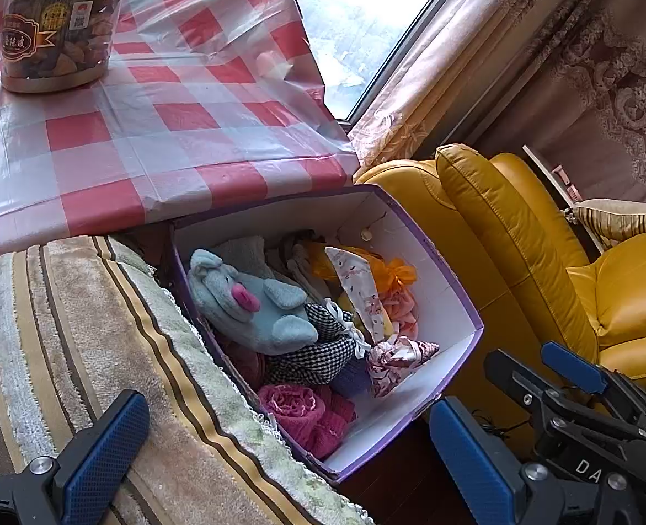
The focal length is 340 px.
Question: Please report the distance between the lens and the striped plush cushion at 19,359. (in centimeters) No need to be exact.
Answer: 8

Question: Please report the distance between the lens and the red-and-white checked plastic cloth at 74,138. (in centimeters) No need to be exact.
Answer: 22

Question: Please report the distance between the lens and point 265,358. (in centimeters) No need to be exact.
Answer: 27

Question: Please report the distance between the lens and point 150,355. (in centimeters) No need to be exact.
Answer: 12

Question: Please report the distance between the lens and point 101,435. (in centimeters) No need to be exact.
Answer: 7

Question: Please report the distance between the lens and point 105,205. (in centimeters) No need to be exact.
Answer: 20

